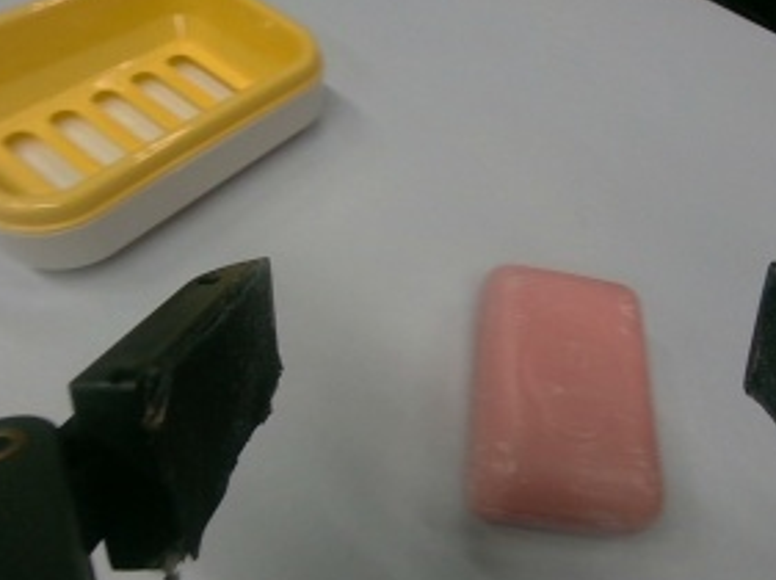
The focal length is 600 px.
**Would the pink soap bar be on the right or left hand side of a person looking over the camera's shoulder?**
right

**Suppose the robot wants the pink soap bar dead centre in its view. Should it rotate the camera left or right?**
right

